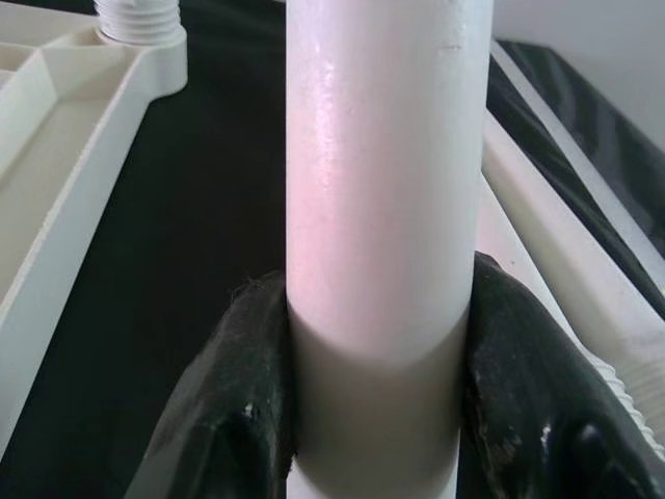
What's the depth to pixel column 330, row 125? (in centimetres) About 6.3 cm
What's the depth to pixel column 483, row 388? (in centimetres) About 6.2 cm
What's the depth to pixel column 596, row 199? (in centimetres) About 27.9 cm
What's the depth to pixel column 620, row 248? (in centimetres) About 24.1 cm
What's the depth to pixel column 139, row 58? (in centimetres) About 24.3 cm
